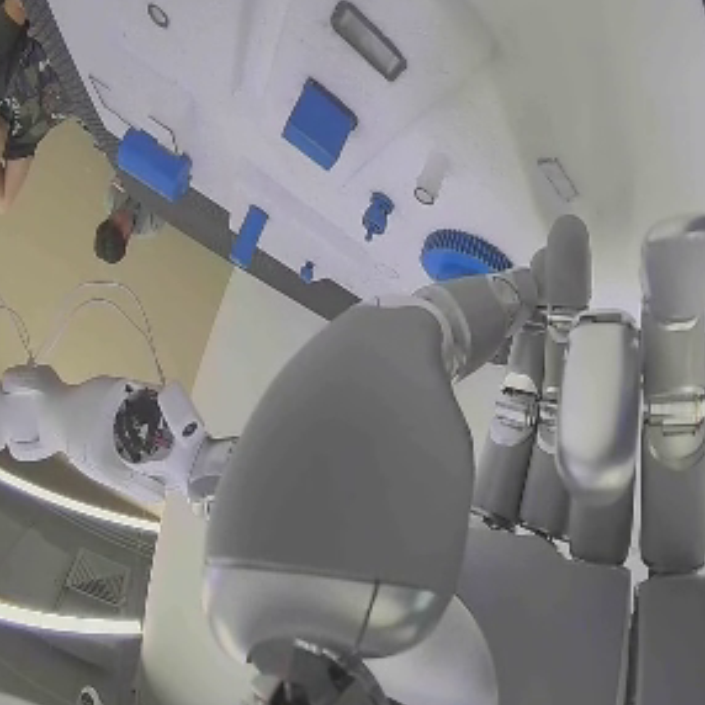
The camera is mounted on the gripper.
depth gap the spot at pixel x=541, y=129 vs the spot at pixel x=440, y=13 ... 2 cm
depth gap the spot at pixel x=240, y=319 vs the spot at pixel x=698, y=97 ... 145 cm
depth gap the spot at pixel x=427, y=129 vs the spot at pixel x=587, y=156 ... 3 cm
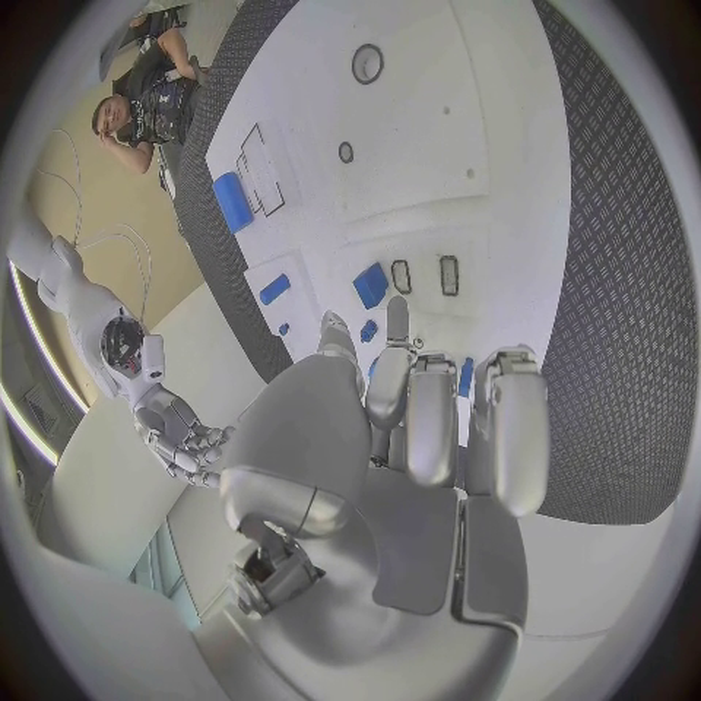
depth gap the spot at pixel x=265, y=246 vs the spot at pixel x=295, y=186 ... 8 cm
depth gap the spot at pixel x=237, y=405 vs the spot at pixel x=485, y=284 ... 127 cm
